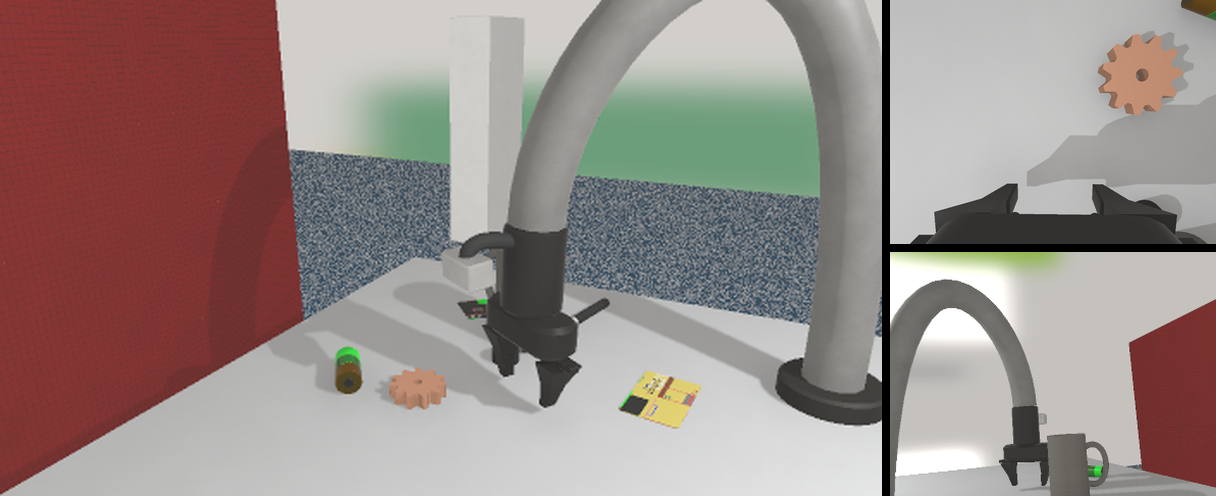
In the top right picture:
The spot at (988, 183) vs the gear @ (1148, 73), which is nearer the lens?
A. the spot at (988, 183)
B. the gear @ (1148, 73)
B.
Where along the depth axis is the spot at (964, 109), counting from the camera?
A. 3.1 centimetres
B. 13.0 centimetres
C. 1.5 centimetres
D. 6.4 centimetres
B.
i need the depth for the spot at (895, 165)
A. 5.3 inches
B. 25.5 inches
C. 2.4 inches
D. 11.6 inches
A.
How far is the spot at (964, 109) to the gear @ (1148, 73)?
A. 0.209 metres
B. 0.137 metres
B.
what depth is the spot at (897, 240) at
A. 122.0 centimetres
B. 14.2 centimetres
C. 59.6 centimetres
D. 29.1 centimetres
B.
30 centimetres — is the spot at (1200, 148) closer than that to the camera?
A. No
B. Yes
B.
